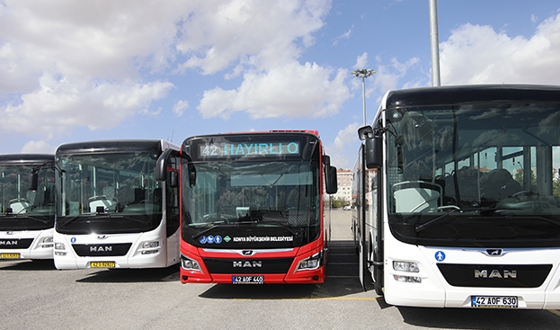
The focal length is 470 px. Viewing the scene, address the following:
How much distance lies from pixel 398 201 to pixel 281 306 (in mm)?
2753

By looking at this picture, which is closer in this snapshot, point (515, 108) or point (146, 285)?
point (515, 108)

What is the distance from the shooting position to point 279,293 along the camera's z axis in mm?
8542

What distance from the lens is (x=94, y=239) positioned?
385 inches

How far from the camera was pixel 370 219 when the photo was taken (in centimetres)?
800

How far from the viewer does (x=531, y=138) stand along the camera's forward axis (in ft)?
19.4

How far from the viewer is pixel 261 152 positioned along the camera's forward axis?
8260mm

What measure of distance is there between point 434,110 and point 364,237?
3.56 metres

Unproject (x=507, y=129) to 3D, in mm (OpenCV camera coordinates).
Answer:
(2922, -450, 5954)

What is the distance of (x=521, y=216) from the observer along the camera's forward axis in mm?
5645

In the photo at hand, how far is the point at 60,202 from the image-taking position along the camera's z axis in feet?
33.7

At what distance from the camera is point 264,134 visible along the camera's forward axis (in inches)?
329

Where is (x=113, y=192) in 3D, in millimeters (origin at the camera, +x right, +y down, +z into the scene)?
(-3569, 599, 10135)

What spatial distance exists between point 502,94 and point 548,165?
3.48 ft

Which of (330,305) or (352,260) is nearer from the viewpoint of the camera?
(330,305)

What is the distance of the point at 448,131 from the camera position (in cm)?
600

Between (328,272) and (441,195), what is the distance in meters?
5.86

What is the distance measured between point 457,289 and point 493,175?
4.81 ft

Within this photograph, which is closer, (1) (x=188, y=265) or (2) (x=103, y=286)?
(1) (x=188, y=265)

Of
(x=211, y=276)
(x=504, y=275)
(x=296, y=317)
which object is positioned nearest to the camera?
(x=504, y=275)

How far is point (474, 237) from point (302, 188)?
3.12m

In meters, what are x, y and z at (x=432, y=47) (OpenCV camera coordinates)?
(3.88, -2.99, 11.80)

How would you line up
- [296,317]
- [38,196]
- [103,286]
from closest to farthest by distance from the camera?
1. [296,317]
2. [103,286]
3. [38,196]
